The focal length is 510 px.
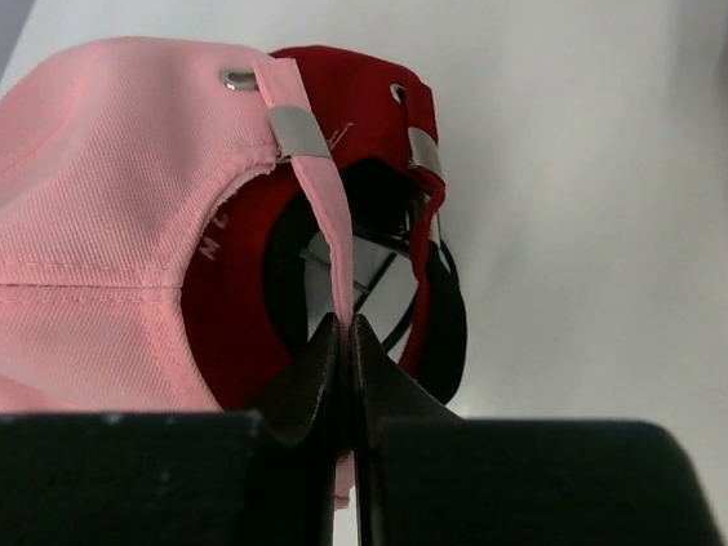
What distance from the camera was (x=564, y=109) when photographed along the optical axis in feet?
1.26

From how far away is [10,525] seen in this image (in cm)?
3.1

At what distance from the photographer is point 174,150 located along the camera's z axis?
0.479 feet

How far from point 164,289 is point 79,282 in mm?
20

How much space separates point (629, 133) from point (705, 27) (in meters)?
0.09

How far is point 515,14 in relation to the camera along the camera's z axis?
1.346ft

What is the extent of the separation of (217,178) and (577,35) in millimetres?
360

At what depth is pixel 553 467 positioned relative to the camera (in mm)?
34

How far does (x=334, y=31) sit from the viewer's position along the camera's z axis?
458 millimetres

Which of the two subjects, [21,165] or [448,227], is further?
[448,227]

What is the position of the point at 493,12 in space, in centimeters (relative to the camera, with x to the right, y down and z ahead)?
(10.7, -21.6, 41.6)

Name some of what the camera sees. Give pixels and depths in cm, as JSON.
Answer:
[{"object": "red cap", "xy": [367, 133], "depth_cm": 19.5}, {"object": "pink cap", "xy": [76, 211], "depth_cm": 12.6}]

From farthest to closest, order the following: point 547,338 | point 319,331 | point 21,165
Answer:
point 547,338 → point 21,165 → point 319,331

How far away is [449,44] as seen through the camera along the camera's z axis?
1.385ft

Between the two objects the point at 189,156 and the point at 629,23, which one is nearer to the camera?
the point at 189,156

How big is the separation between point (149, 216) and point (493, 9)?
15.20 inches

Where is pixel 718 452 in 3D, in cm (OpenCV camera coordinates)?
(21.8, 11.1, 32.1)

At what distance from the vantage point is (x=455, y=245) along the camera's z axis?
15.30 inches
